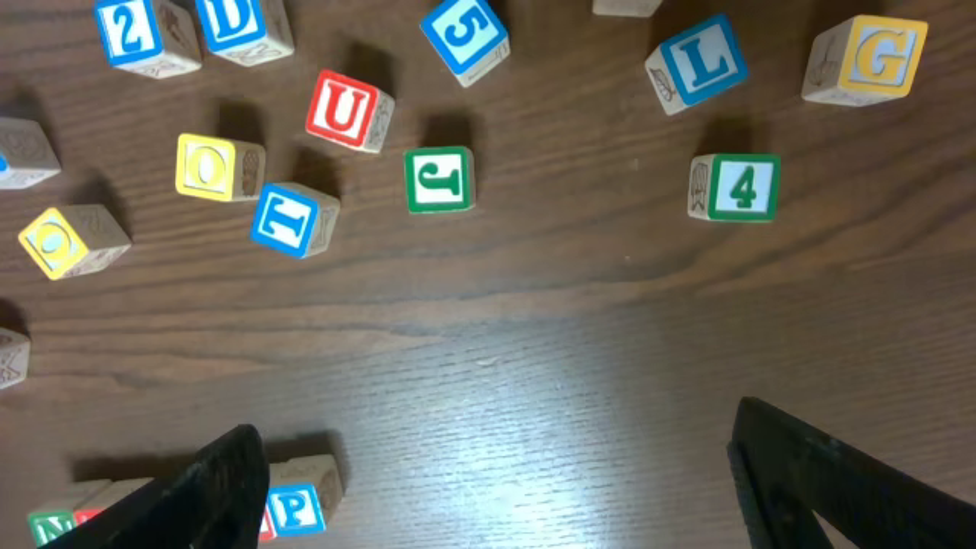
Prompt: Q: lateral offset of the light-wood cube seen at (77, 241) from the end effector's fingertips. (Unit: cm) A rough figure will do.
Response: Something like 21 centimeters left.

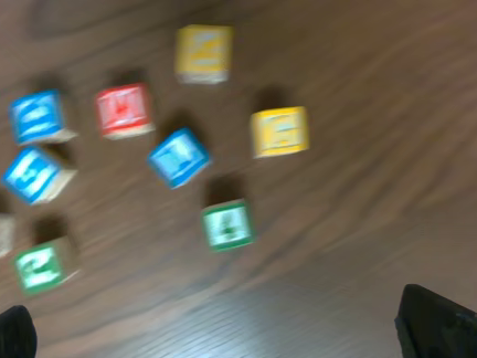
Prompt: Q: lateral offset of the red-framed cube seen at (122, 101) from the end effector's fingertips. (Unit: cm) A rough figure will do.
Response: Something like 6 centimeters left.

